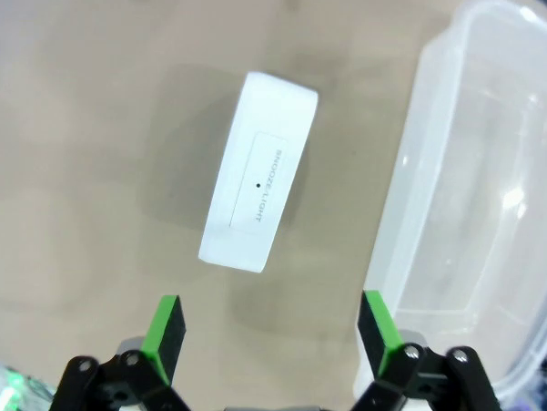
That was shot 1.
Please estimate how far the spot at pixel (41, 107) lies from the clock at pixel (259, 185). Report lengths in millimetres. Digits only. 235
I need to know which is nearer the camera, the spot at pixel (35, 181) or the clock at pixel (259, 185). clock at pixel (259, 185)
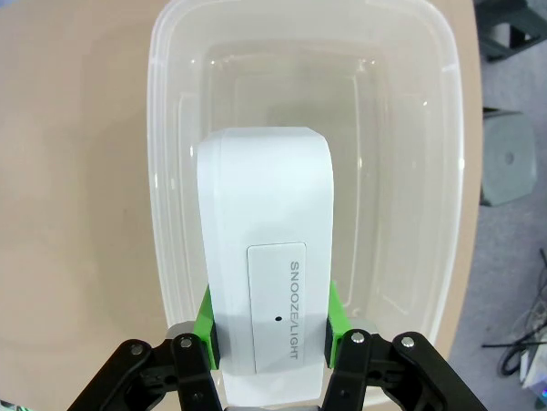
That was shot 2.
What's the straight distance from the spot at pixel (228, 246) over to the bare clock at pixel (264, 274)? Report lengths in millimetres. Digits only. 16
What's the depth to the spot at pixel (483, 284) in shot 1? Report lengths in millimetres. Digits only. 317
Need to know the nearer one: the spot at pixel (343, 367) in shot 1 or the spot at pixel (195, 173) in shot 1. spot at pixel (195, 173) in shot 1
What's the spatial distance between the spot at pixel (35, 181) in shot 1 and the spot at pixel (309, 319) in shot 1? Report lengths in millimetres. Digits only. 314
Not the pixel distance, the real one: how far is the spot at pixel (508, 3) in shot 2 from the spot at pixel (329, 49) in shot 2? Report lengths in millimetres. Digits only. 974
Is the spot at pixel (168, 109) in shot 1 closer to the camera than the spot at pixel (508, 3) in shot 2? Yes
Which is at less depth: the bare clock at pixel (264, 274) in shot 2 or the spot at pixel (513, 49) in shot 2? bare clock at pixel (264, 274) in shot 2
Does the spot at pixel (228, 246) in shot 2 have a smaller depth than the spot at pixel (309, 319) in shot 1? Yes
